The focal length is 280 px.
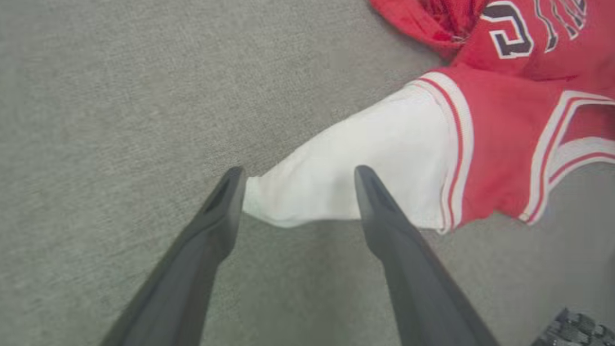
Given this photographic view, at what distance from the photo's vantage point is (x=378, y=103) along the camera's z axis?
5.93 inches

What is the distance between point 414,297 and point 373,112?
0.10 metres

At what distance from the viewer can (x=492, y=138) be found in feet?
0.52

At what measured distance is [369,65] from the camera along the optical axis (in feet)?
0.61

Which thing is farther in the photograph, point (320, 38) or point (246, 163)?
point (320, 38)

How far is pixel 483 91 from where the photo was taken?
0.16 meters

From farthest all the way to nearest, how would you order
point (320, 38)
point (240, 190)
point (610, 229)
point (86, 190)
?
point (610, 229)
point (320, 38)
point (86, 190)
point (240, 190)

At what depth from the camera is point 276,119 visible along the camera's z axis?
16.2 centimetres

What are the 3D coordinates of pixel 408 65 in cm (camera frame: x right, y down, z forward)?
(7.3, -7.8, 19.3)

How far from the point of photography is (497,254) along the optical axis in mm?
180

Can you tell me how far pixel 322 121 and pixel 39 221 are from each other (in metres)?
0.15

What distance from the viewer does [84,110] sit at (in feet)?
0.47

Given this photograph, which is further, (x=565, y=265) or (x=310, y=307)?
(x=565, y=265)

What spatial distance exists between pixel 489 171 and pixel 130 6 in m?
0.25

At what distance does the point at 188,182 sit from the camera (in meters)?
0.14

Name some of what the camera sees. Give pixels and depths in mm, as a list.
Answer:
- white sleeve (331,174): 131 mm

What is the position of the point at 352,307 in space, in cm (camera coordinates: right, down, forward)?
(2.4, 7.2, 15.2)

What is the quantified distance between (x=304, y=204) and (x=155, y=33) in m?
0.14
